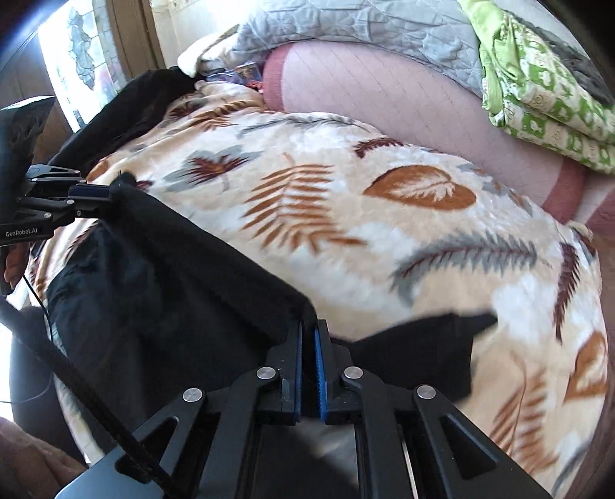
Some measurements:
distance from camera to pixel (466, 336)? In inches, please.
Pixel (466, 336) sits about 6 in away.
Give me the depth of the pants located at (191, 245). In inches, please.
The depth is 6 in.
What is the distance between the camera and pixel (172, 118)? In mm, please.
482 mm.
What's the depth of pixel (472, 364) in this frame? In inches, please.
It's roughly 6 in from the lens.
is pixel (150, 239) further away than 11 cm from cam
Yes.
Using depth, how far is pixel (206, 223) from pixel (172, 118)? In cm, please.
Around 48 cm.
